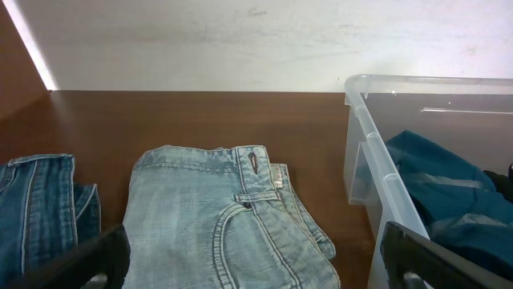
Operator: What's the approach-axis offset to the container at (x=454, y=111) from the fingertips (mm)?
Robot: 235 mm
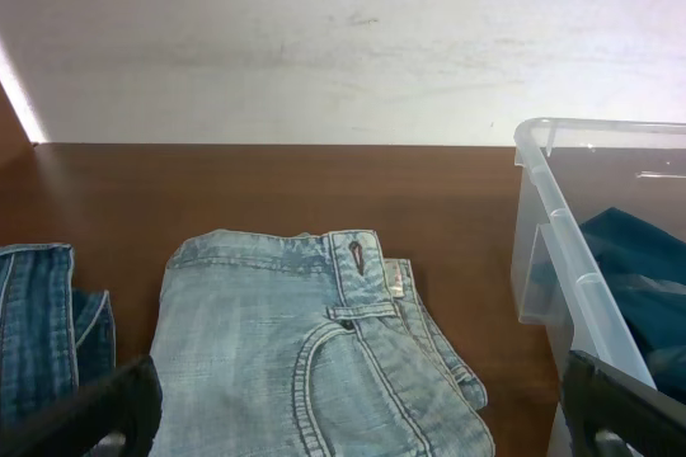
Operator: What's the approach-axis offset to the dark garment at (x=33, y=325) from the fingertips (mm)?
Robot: 137 mm
